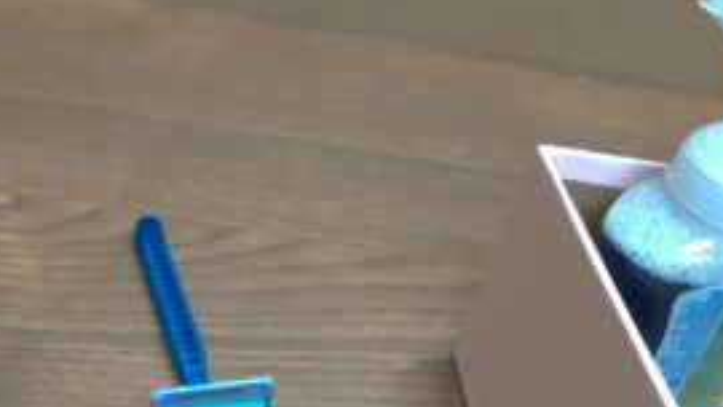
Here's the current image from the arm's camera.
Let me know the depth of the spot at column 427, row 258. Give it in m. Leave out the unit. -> 0.422
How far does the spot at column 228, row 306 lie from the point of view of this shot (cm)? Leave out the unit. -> 36.1
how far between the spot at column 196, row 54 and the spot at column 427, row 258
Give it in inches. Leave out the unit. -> 8.4
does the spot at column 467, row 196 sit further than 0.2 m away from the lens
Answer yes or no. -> yes
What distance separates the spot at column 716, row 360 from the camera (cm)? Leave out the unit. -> 31.0
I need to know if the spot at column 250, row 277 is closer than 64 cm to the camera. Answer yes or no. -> yes
